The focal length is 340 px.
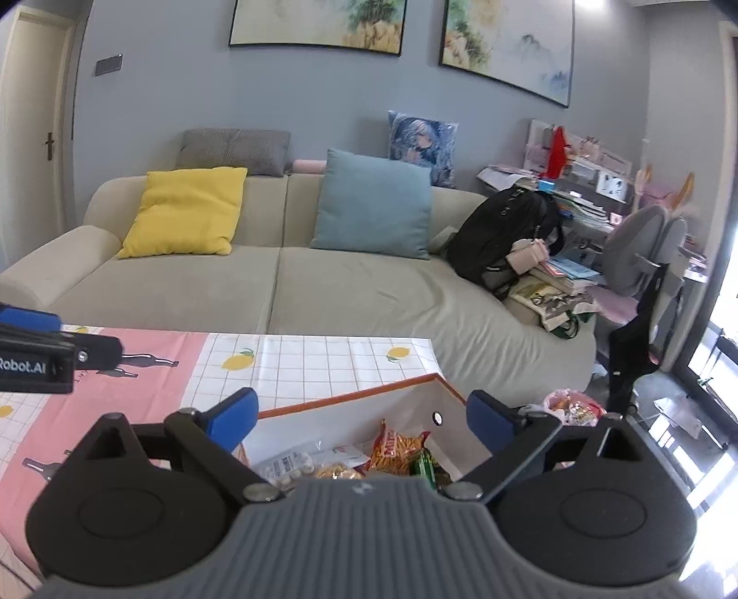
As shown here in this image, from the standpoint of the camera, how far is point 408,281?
107.1 cm

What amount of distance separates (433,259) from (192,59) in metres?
1.442

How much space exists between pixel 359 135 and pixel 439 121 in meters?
0.376

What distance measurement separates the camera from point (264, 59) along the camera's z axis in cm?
119.6

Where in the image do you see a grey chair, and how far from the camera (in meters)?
(641, 258), 0.929 meters

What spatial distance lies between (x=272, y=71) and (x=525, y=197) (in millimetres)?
1193

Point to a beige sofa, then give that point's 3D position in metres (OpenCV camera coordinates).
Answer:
[286, 286], at (-0.224, -0.069, 0.978)

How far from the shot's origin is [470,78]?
1.343 m

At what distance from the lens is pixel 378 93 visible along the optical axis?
134.7 centimetres

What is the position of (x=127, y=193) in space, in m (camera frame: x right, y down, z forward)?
(-1.044, -0.518, 1.197)

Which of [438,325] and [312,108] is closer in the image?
[438,325]

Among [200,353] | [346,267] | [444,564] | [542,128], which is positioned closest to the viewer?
[444,564]

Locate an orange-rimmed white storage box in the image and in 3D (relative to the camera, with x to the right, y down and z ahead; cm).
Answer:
(351, 408), at (-1.8, 13.3, 45.6)

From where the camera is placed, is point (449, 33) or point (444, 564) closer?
point (444, 564)

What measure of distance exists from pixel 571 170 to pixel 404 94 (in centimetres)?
90.5

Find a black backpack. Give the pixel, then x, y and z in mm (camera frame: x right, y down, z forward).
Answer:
(501,240), at (468, -241, 1103)

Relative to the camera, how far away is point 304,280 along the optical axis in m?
1.016

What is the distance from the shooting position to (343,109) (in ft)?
4.481

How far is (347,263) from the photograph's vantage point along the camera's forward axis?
1.172 meters

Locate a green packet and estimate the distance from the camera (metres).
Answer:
(427, 466), 0.420 metres

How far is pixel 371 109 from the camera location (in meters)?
1.381

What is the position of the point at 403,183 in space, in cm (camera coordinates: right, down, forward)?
(15.4, -50.4, 130.4)

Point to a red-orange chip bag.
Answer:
(397, 449)
